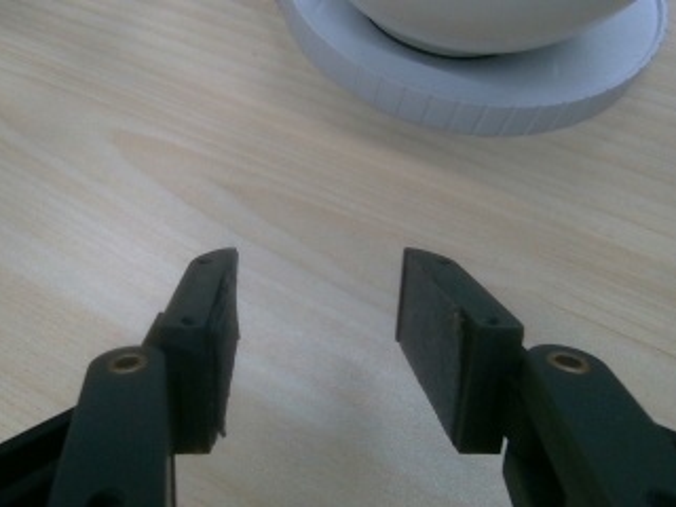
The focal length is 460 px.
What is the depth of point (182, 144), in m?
0.17
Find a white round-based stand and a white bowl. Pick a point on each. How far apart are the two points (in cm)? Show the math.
White round-based stand: pixel (529, 91), depth ≈ 17.0 cm
White bowl: pixel (453, 26), depth ≈ 15.1 cm
Gap in the image plane ≈ 3.9 cm
Depth gap = 17.0 − 15.1 = 1.9 cm
Distance = √(gap in the image plane² + depth gap²) = √(3.9² + 1.9²) = 4.3 cm
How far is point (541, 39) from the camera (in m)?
0.15
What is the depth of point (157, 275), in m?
0.15
